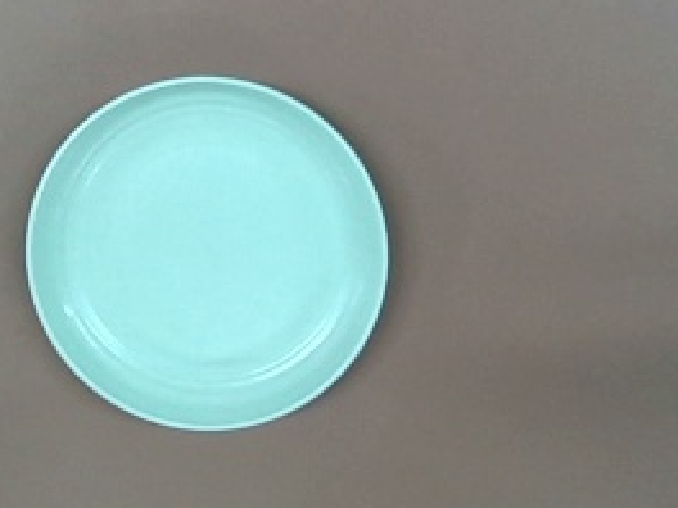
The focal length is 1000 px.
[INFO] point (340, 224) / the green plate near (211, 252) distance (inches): 2.9
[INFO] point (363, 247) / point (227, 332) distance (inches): 3.7
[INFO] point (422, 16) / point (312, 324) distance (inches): 7.3
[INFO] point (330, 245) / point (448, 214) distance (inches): 2.7
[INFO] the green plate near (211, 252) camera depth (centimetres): 56.6
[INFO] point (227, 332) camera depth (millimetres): 576
